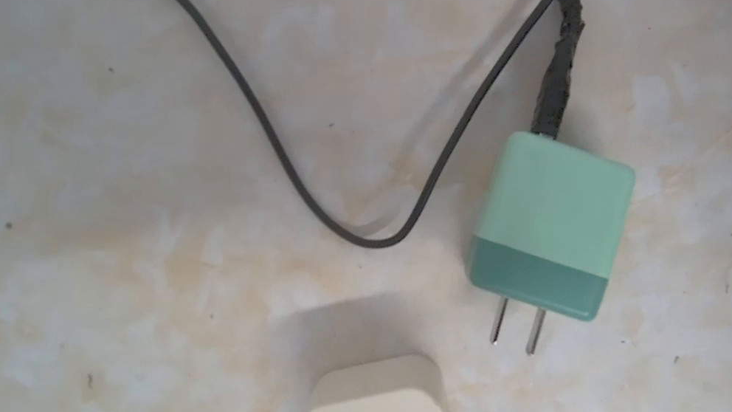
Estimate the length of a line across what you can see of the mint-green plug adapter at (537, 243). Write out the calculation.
Physical size ~ 4.0 cm
Edge pixels: (478, 225), (611, 266)
Size in the image = sqrt((611 - 478)**2 + (266 - 225)**2) = 139 px
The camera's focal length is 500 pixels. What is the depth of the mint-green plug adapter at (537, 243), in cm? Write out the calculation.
Distance from the camera = focal length * physical size / size in the image = 500 * 4.0 / 139 = 14.4 cm
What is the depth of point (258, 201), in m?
0.16
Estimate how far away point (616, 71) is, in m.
0.16
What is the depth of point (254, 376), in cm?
16.9
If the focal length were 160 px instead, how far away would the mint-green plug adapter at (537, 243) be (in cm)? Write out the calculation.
Distance from the camera = focal length * physical size / size in the image = 160 * 4.0 / 139 = 4.6 cm
